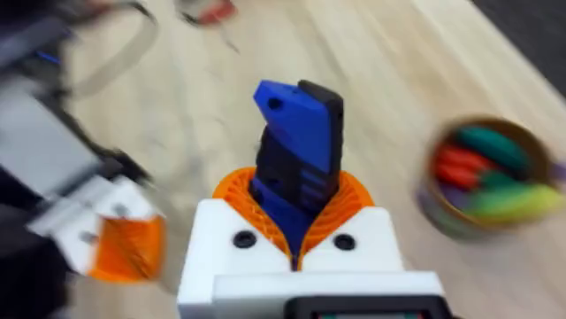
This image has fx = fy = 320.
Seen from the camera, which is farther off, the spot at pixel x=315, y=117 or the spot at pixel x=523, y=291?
the spot at pixel x=523, y=291

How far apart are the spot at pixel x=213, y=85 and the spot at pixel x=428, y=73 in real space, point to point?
38.1 centimeters

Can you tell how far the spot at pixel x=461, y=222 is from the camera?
36.3 centimeters

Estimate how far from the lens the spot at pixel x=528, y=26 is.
156.7 centimeters

